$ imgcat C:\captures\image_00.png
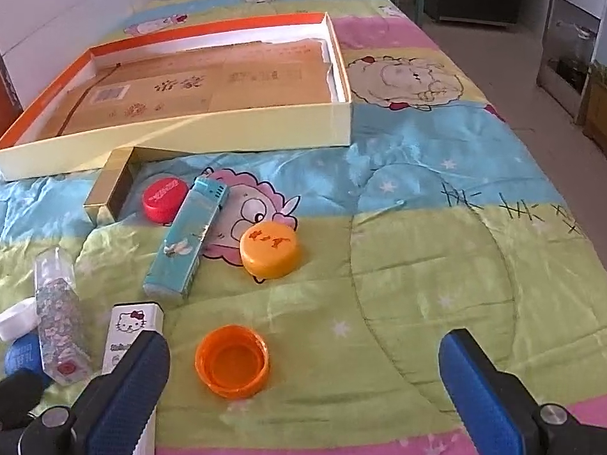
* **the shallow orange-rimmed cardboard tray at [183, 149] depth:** 0.262 m.
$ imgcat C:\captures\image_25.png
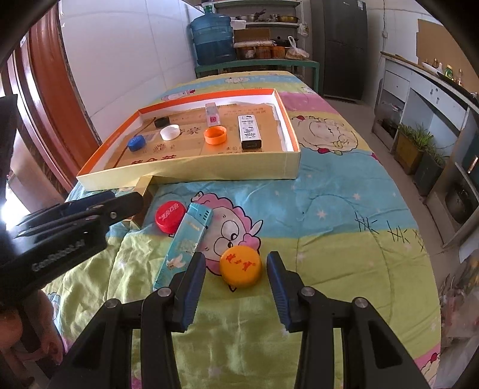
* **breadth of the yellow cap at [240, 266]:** 0.030 m.
